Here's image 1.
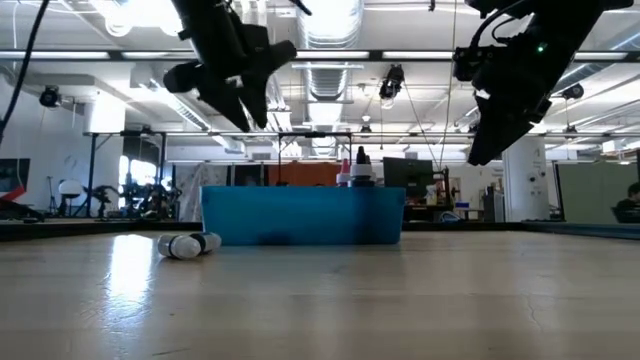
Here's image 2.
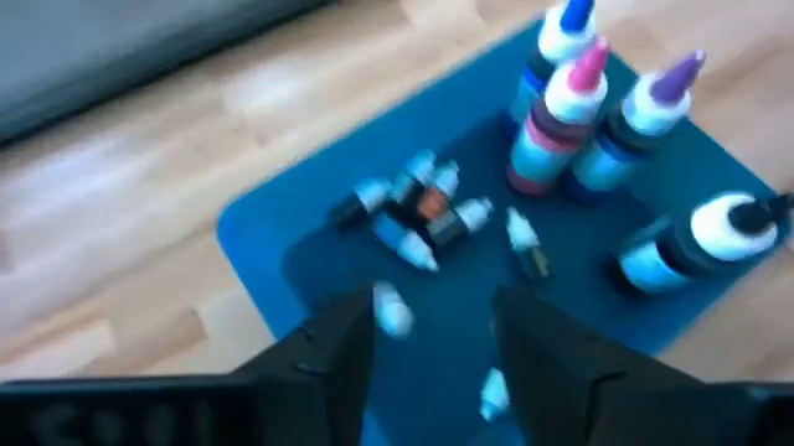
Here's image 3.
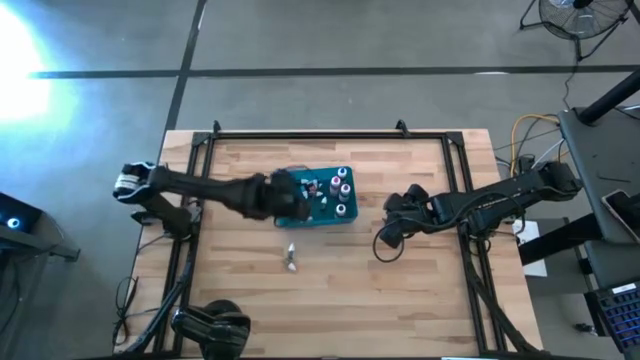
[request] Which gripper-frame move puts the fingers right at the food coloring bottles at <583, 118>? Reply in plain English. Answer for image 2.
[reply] 8.3 cm to the right, 3.8 cm up and 11.5 cm forward to reach the food coloring bottles at <583, 118>.
